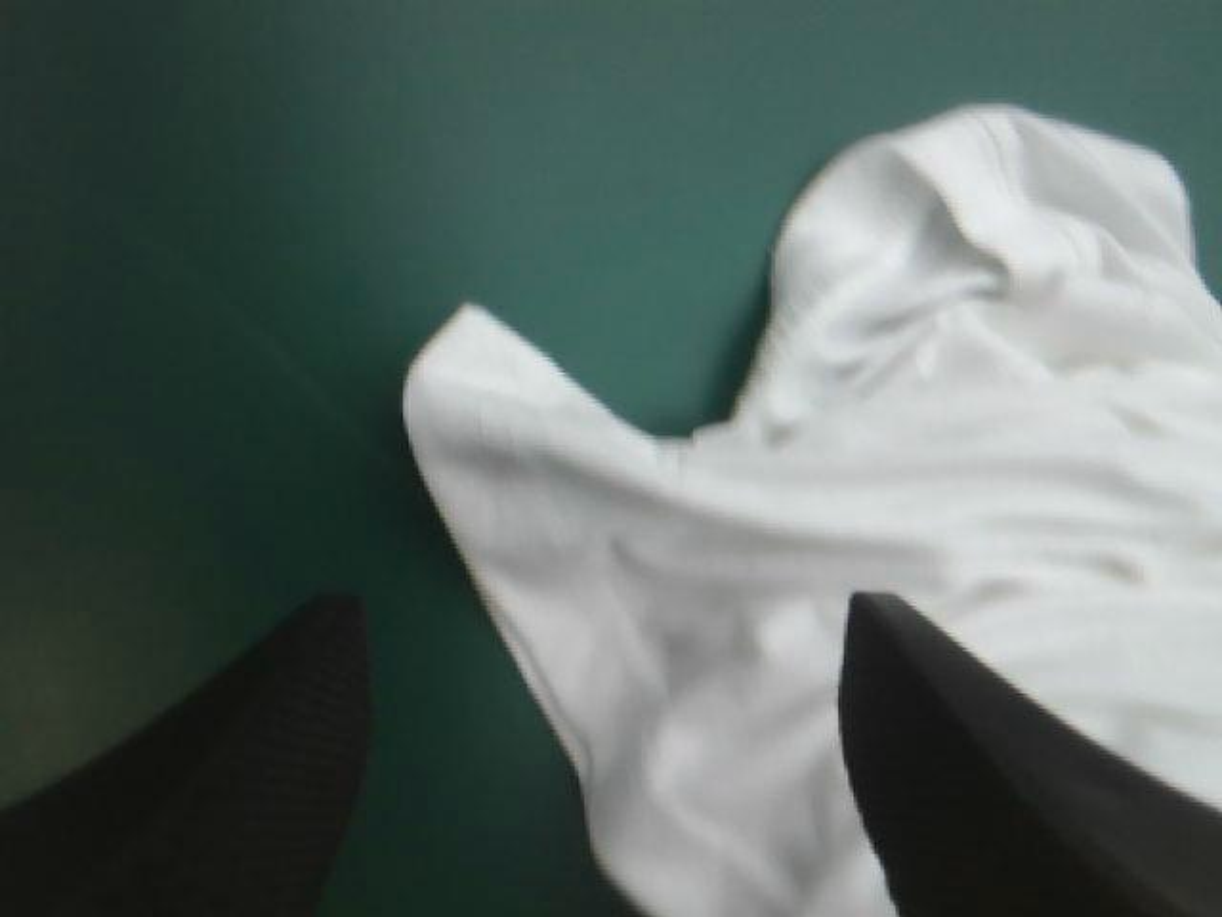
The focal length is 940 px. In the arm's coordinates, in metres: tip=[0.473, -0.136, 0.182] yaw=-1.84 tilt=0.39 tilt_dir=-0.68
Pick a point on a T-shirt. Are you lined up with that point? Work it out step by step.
T-shirt: pixel (917, 478)
Spot straight below the gripper: (542, 547)
Gap right in the picture ≈ 0.089 m
Gap up in the picture ≈ 0.012 m
Picture right, in the arm's axes = (cos(yaw), sin(yaw)) = (cos(-1.84), sin(-1.84)) = (-0.266, -0.964)
Picture up, in the arm's axes = (-sin(yaw), cos(yaw)) = (0.964, -0.266)
Move = gap right * picture right + gap up * picture up = 0.089 * (-0.266, -0.964) + 0.012 * (0.964, -0.266) = (-0.012, -0.089) m
Goal = tip + move = (0.473, -0.136) + (-0.012, -0.089) = (0.461, -0.225) m
Distance to move = sqrt((-0.012)^2 + (-0.089)^2) = 0.090 m
Lined up (within 0.02 m)? 0.090 >= 0.02, so no
